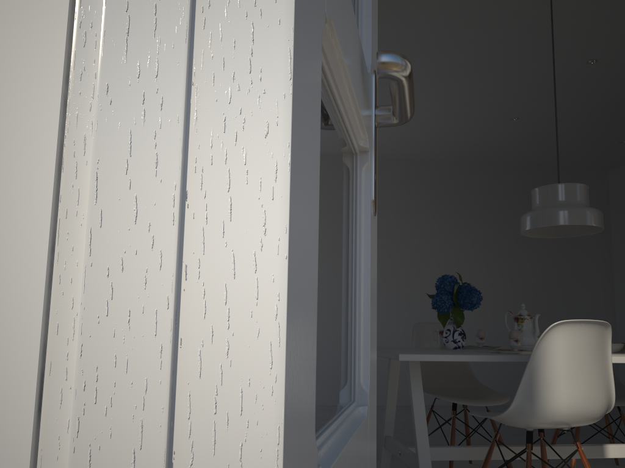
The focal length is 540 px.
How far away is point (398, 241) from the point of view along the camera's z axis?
18.6 ft

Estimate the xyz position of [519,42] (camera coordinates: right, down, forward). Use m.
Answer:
(1.31, -1.35, 3.42)

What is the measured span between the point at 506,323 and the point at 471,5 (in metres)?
1.78

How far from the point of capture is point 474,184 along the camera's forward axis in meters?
5.86

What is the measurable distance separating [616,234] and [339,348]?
3.33m

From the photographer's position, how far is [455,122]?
15.6 ft

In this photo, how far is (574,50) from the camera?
3511 mm

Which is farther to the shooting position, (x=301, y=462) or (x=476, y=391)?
(x=476, y=391)

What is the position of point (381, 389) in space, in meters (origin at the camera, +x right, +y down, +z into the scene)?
(0.70, 1.35, 5.43)

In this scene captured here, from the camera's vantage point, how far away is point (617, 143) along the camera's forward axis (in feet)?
17.1

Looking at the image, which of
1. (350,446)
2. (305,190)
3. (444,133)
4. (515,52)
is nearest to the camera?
(305,190)

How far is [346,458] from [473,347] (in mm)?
2405

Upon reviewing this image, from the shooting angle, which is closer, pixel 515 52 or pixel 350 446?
pixel 350 446

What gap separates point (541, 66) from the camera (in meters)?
3.73

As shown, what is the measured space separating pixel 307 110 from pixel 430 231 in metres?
5.53

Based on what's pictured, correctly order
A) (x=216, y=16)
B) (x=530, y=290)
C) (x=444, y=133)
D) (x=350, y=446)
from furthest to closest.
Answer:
(x=530, y=290) > (x=444, y=133) > (x=350, y=446) > (x=216, y=16)

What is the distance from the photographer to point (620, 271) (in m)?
5.86

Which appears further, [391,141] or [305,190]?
[391,141]

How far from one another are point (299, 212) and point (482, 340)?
2.68 metres

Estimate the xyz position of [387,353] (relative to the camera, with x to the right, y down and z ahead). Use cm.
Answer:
(31, 40, 221)

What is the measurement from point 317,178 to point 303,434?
17cm

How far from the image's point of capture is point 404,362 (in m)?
5.50

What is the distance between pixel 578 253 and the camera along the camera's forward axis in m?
5.93
